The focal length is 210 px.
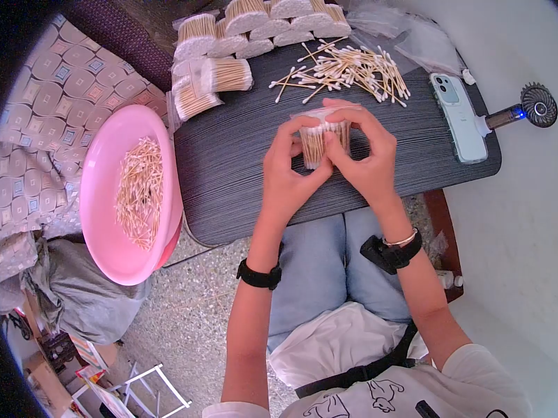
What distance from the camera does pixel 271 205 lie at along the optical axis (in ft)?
0.834

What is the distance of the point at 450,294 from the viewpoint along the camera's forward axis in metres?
0.558

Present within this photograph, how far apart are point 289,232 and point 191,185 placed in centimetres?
17.9

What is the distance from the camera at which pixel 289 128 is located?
0.210 metres

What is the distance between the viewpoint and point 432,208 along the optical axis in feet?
2.164

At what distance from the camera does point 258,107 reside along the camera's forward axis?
0.303 meters

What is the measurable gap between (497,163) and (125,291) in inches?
49.98

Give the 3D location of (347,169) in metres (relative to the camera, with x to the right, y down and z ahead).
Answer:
(0.073, -0.043, 0.219)

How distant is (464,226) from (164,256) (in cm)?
80.6

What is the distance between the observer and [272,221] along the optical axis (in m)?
0.259

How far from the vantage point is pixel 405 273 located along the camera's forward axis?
27.0cm

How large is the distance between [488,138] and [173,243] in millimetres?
648

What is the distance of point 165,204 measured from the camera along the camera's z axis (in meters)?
0.289

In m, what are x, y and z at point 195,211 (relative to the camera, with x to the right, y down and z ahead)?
(-0.137, 0.003, 0.331)

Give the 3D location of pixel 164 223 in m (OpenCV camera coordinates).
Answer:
(-0.175, 0.019, 0.290)

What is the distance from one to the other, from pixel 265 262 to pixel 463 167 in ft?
1.121

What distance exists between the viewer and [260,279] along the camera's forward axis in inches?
10.82
